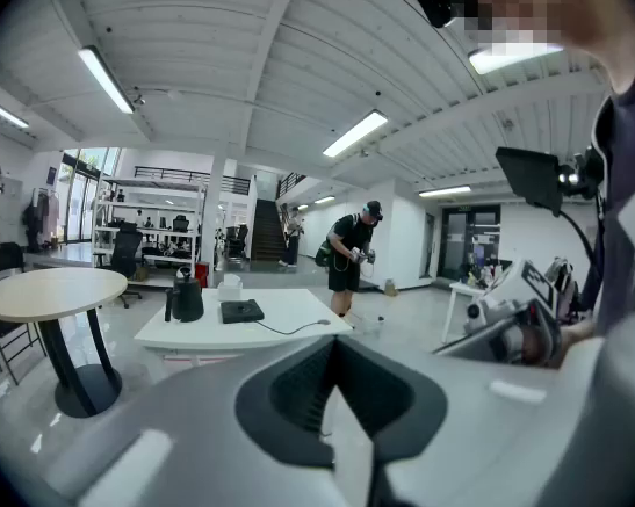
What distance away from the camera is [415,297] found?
3627mm

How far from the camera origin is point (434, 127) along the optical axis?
158.4 centimetres

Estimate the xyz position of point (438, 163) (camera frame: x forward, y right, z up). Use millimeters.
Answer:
(2665, 2286, 1736)

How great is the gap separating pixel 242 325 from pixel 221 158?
3.52 metres

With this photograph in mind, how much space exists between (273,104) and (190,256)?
8.820ft

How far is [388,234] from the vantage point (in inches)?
150.85

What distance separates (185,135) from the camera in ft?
8.18

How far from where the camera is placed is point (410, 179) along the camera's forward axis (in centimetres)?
368.5

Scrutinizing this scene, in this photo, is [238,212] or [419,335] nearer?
[419,335]

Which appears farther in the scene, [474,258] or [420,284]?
[420,284]

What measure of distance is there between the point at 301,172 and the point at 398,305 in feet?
11.45

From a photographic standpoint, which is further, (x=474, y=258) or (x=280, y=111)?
(x=280, y=111)

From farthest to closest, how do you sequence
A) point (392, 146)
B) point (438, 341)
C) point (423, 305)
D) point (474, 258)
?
point (423, 305) → point (392, 146) → point (438, 341) → point (474, 258)

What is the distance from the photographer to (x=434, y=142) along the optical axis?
82.65 inches

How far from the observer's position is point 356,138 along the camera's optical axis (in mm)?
1924

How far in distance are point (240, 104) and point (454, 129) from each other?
2.93 meters

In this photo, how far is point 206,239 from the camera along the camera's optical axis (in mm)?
3031

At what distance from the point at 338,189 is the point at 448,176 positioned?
3109mm

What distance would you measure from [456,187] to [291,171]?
343.0cm

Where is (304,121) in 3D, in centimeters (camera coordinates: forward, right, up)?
(212.4, -20.8, 187.6)

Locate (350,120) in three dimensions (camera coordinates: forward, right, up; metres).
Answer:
(2.068, 0.432, 1.885)

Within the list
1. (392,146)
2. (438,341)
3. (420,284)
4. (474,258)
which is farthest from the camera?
(420,284)

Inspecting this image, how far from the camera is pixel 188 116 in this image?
197.6cm
